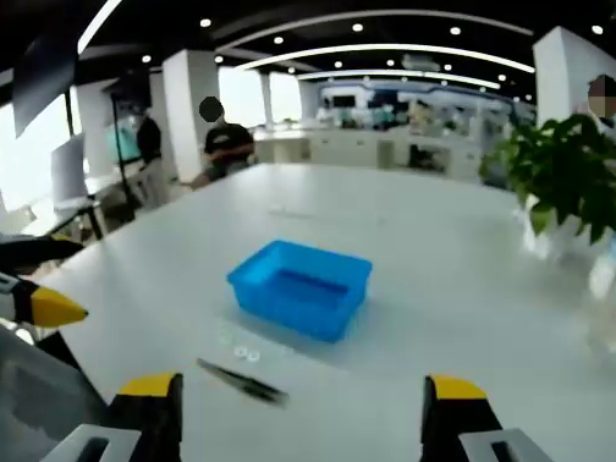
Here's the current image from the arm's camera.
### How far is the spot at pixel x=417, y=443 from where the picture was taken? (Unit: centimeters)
About 16.0 cm.

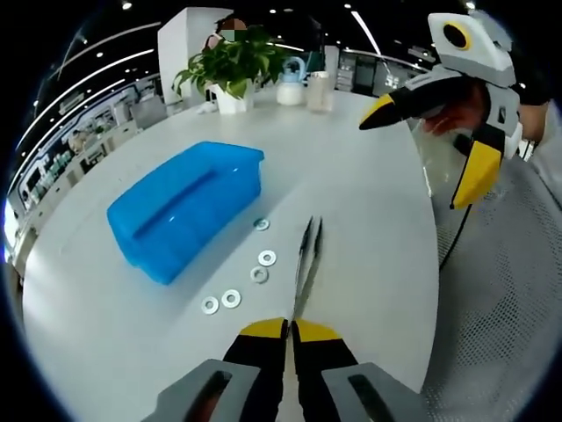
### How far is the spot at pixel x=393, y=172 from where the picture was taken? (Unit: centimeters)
About 27.4 cm.

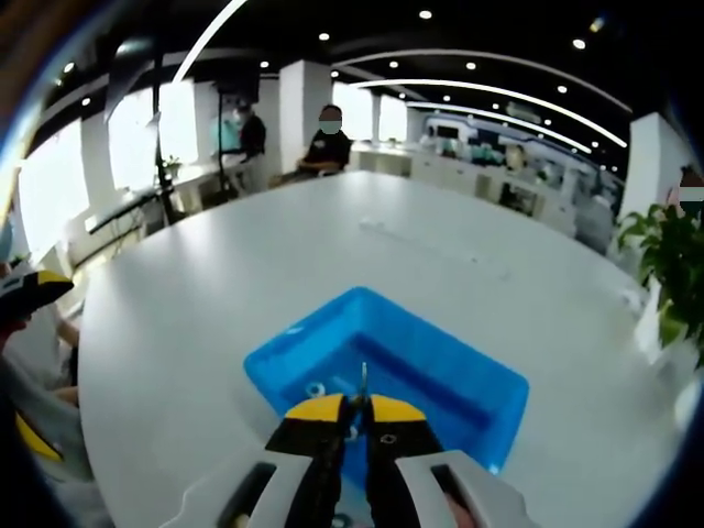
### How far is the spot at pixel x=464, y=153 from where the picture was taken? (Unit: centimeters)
About 377.4 cm.

